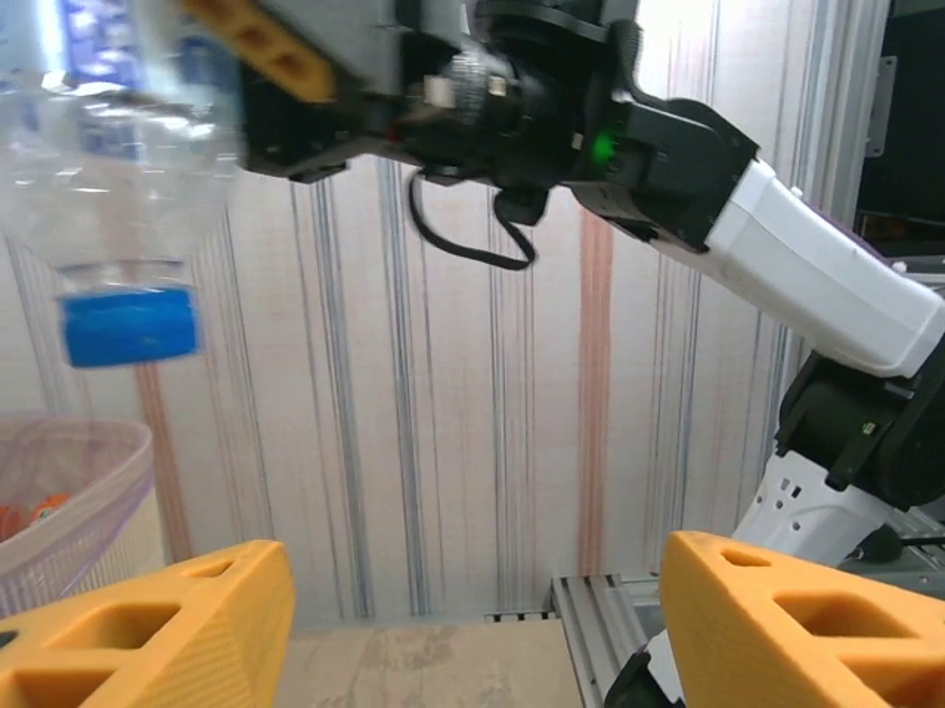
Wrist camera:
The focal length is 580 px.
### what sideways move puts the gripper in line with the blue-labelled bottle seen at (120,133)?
left: 11.3 cm

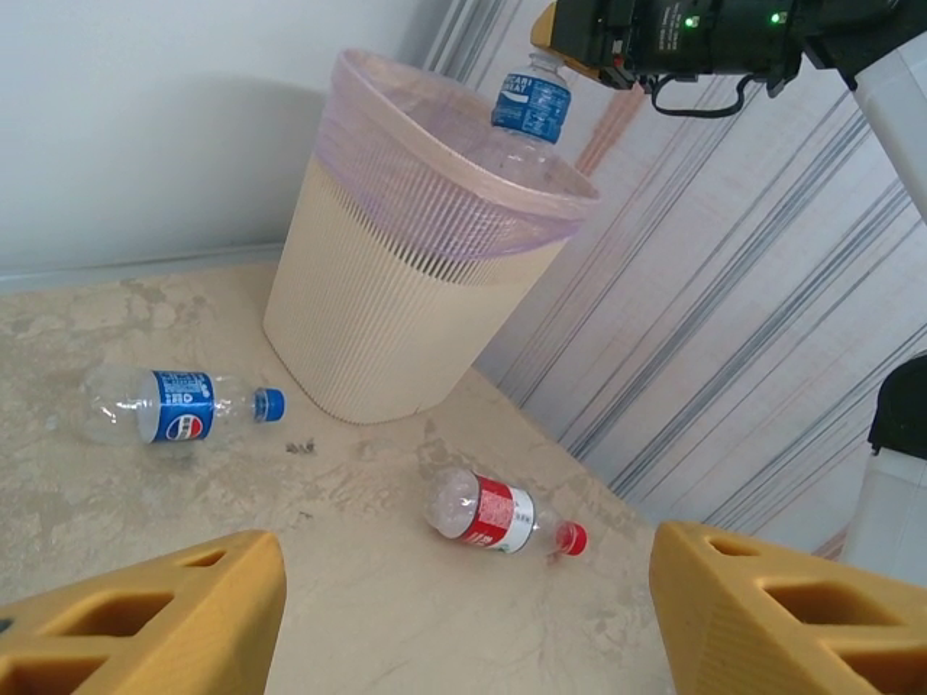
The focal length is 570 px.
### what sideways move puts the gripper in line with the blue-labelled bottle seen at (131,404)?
left: 24.5 cm

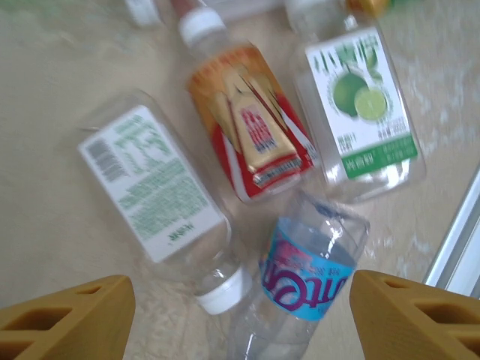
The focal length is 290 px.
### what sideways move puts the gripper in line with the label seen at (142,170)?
left: 6.3 cm

